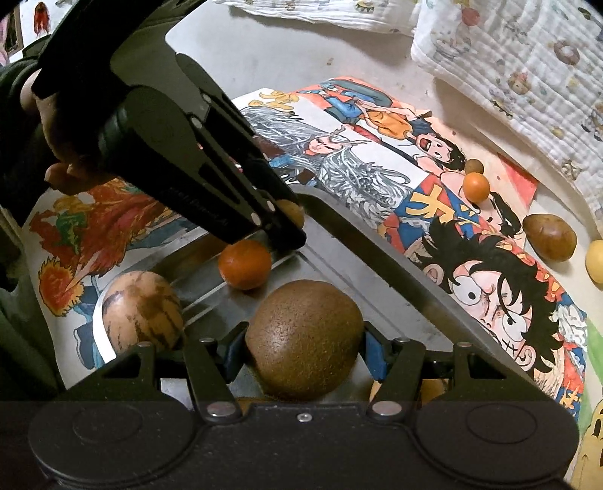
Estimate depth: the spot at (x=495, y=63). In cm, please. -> 22.0
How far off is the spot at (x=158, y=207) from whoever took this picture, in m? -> 0.223
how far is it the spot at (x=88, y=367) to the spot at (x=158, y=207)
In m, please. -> 0.148
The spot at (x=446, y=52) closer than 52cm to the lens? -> yes
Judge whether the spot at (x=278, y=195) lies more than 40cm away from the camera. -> no
